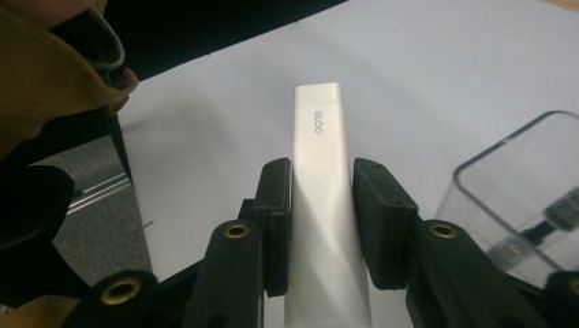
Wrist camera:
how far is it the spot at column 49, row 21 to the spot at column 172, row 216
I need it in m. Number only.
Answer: 0.152
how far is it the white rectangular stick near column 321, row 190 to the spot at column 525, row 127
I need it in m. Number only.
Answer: 0.094
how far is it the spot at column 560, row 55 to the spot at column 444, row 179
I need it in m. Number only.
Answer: 0.206
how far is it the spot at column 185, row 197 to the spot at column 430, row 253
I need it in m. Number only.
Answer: 0.219
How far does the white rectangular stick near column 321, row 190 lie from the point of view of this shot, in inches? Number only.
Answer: 3.1
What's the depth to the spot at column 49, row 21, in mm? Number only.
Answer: 185
